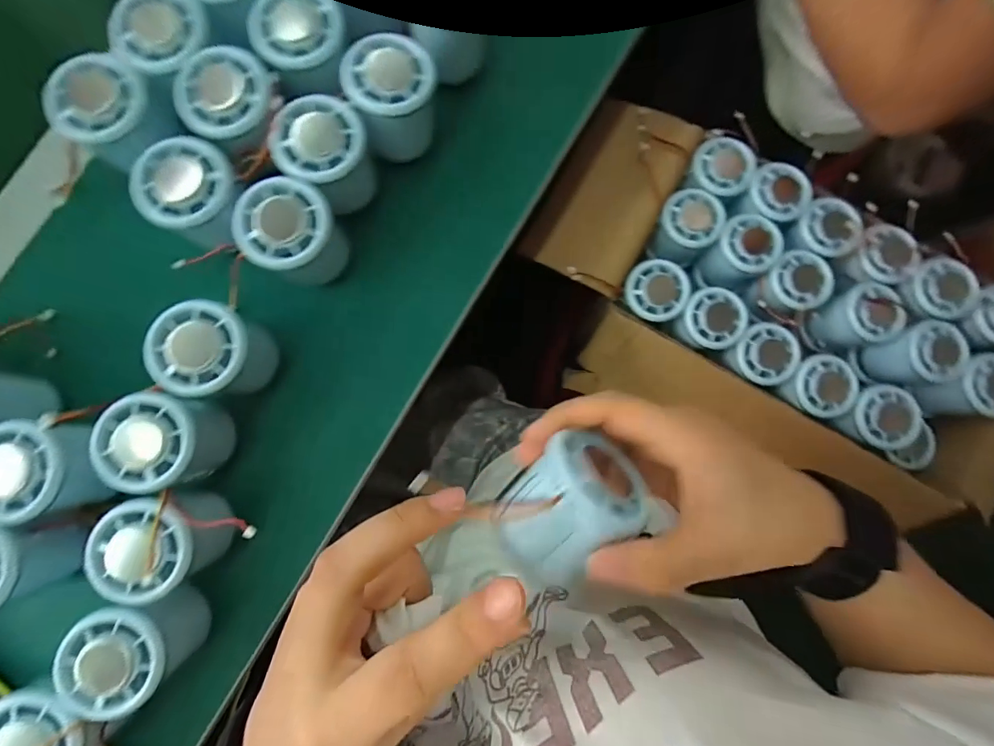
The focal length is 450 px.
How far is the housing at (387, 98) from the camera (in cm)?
31.2
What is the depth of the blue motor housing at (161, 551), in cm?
27.7
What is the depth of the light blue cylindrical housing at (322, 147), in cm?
30.8
